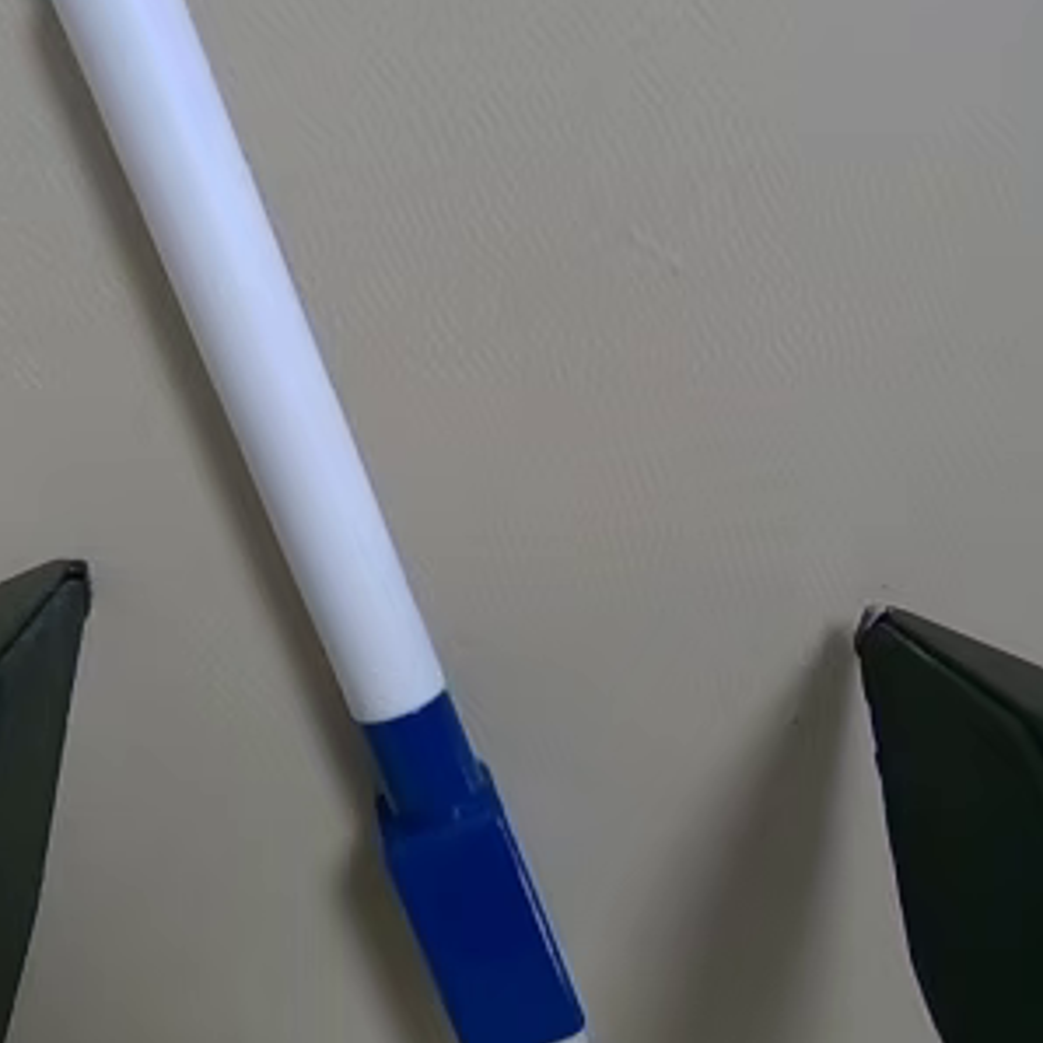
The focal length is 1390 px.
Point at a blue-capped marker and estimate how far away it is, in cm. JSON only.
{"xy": [299, 474], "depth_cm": 13.5}
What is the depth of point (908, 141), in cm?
13.9
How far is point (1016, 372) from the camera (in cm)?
14.3
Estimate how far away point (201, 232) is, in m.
0.129
